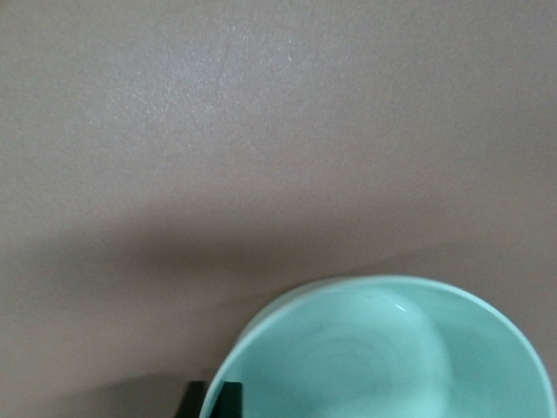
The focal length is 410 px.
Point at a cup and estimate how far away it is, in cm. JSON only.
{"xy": [399, 369], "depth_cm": 17.2}
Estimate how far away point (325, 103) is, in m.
0.144
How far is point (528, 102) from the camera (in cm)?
14.6
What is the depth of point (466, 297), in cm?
14.2
